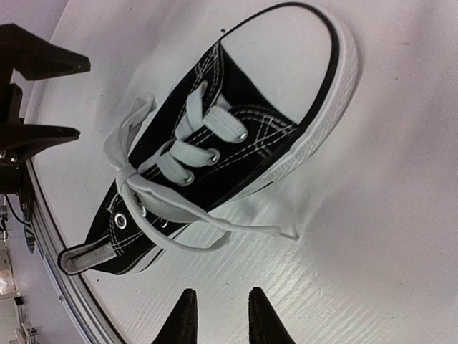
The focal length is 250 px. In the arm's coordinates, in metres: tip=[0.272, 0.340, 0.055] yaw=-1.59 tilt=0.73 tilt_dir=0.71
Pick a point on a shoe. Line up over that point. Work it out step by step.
Shoe: at (262, 98)
Where the gripper would land: (275, 260)
Offset right in the image ≈ 0.011 m (as if seen from straight overhead; perspective puts the point's pixel left of the landing spot)
Offset up in the image ≈ 0.084 m
Image right, in the arm's axes = (cos(yaw), sin(yaw)) = (cos(-1.59), sin(-1.59)) = (-0.019, -1.000)
Image up, in the arm's axes = (-sin(yaw), cos(yaw)) = (1.000, -0.019)
Move = offset right * image right + offset up * image up = 0.011 * (-0.019, -1.000) + 0.084 * (1.000, -0.019) = (0.084, -0.013) m
Goal = tip + move = (0.272, 0.340) + (0.084, -0.013) = (0.356, 0.327) m
Length of the move = sqrt(0.084^2 + (-0.013)^2) = 0.085 m
Lined up before moving (within 0.02 m)? 0.085 >= 0.02, so no
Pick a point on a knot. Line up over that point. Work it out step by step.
Knot: at (126, 171)
Where the gripper would land: (275, 260)
Offset right in the image ≈ -0.054 m
Offset up in the image ≈ 0.054 m
Image right, in the arm's axes = (cos(yaw), sin(yaw)) = (cos(-1.59), sin(-1.59)) = (-0.019, -1.000)
Image up, in the arm's axes = (-sin(yaw), cos(yaw)) = (1.000, -0.019)
Move = offset right * image right + offset up * image up = -0.054 * (-0.019, -1.000) + 0.054 * (1.000, -0.019) = (0.055, 0.053) m
Goal = tip + move = (0.272, 0.340) + (0.055, 0.053) = (0.327, 0.393) m
Length of the move = sqrt(0.055^2 + 0.053^2) = 0.076 m
Lined up before moving (within 0.02 m)? 0.076 >= 0.02, so no
